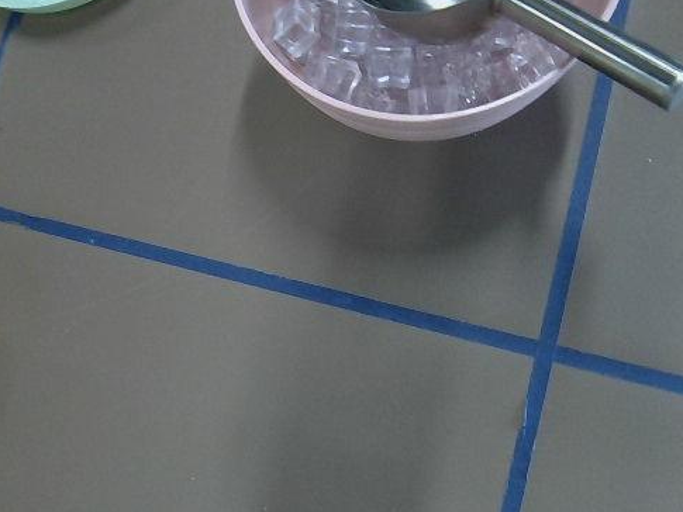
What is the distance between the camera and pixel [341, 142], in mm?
416 mm
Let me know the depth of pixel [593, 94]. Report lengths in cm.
40.3 cm
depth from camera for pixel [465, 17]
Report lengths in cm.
31.9 cm
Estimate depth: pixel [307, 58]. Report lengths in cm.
37.1 cm
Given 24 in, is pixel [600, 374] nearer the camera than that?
yes
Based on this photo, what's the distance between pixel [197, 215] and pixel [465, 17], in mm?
201 mm
